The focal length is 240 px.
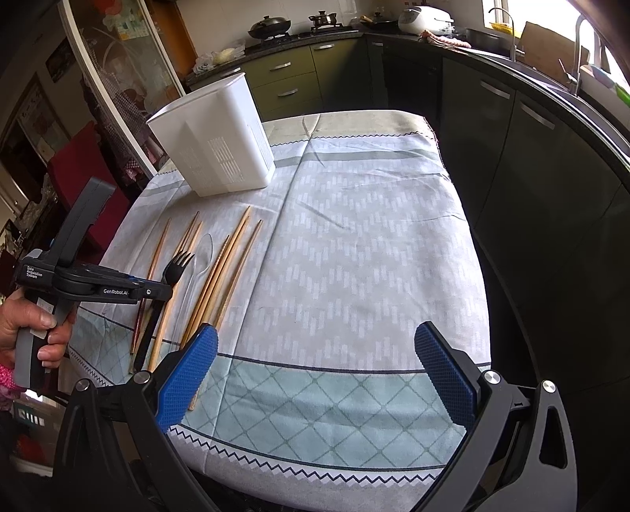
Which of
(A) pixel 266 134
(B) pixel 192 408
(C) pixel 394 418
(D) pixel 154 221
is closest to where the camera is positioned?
(C) pixel 394 418

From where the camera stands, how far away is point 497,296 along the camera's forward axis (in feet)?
2.619

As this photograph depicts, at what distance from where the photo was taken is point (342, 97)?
1488mm

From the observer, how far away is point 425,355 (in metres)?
0.097

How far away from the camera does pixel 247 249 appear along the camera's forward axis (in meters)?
0.265

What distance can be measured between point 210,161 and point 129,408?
306 millimetres

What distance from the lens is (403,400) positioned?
0.154 metres

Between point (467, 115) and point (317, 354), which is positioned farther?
point (467, 115)

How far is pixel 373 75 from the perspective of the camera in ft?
4.279

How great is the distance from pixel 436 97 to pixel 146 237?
114.8 centimetres

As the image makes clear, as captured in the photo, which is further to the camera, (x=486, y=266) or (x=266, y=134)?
(x=486, y=266)

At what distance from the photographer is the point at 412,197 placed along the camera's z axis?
0.258m

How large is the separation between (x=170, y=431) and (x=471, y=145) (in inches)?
43.92

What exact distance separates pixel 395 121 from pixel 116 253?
1.841 feet

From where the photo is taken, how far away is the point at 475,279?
194 mm

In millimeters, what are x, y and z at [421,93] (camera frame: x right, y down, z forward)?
(522, -802, 877)

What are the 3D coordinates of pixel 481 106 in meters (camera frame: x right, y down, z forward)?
(0.573, -0.520, 0.549)

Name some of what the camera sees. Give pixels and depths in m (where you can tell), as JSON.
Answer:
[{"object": "red chair", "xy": [79, 166]}, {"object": "pale patterned cloth", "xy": [354, 244], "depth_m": 0.239}]
